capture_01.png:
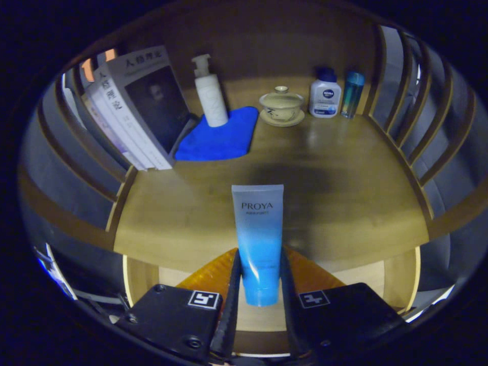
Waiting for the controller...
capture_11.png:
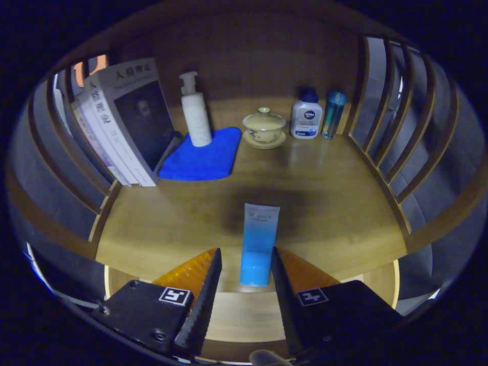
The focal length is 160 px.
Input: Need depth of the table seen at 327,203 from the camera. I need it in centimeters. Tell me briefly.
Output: Estimated at 21.7 centimetres.
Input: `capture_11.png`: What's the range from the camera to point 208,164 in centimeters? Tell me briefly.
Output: It's about 27.2 centimetres away.
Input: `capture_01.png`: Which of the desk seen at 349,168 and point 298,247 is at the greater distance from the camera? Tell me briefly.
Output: Farther: the desk seen at 349,168
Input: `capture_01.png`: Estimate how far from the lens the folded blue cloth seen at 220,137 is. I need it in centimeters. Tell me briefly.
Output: Roughly 27.4 centimetres from the viewpoint.
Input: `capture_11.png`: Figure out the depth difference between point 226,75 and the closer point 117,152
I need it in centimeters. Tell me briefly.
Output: The gap is 4.0 centimetres.
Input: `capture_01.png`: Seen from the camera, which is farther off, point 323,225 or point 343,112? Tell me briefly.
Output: Point 343,112 sits farther back.
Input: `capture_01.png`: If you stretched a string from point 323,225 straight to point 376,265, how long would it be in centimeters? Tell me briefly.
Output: About 9.9 centimetres, straight-line.
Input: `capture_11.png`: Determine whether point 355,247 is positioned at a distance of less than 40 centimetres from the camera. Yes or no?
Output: Yes.
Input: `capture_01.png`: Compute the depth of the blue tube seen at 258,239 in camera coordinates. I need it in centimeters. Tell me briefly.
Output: Approximately 11.5 centimetres.
